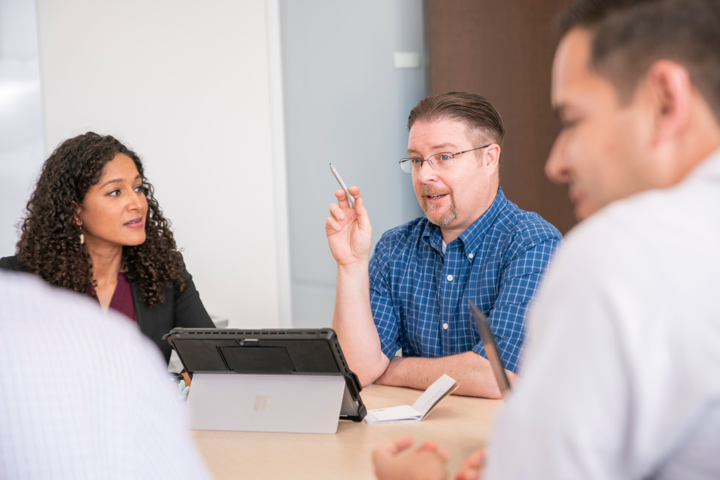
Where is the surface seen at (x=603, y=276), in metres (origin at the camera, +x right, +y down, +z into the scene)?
(0.20, 0.03, 0.50)

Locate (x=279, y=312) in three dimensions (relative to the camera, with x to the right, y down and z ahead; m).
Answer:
(-0.42, 0.38, 3.20)

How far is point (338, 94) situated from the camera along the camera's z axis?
3.21m

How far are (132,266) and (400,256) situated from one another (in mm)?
1008

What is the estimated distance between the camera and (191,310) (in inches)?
88.5

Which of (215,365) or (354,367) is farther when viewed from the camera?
(354,367)

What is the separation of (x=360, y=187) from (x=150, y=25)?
1306 mm

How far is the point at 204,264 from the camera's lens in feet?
10.0

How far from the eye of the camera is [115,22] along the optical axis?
286 cm

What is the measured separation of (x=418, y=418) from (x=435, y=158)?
0.97 metres

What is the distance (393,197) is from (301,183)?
51 cm

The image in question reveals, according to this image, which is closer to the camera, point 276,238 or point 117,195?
point 117,195

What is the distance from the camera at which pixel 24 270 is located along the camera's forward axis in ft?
7.16

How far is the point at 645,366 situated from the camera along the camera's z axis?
1.58ft

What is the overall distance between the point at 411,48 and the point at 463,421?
2398 mm

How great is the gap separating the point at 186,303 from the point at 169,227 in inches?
21.1

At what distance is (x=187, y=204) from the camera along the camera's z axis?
302 cm

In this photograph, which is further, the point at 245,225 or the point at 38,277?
the point at 245,225

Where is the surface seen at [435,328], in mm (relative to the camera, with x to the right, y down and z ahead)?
(246, 286, 1972)

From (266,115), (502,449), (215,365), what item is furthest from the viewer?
(266,115)

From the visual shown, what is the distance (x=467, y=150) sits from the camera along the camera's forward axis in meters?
2.05

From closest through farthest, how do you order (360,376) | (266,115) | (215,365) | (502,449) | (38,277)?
(502,449) → (215,365) → (360,376) → (38,277) → (266,115)

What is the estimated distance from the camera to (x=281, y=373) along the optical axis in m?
1.36
